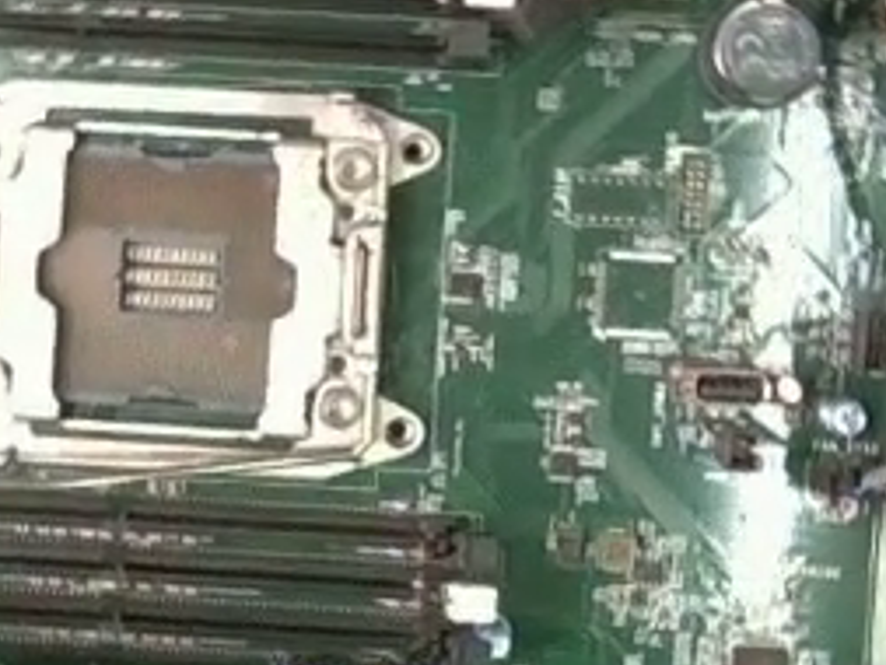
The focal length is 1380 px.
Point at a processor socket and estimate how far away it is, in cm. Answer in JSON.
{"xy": [169, 313], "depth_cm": 27.5}
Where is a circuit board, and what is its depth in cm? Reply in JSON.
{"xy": [464, 341], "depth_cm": 27.6}
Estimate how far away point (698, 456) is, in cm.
27.4
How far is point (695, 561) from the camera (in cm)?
27.4
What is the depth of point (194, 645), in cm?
27.7
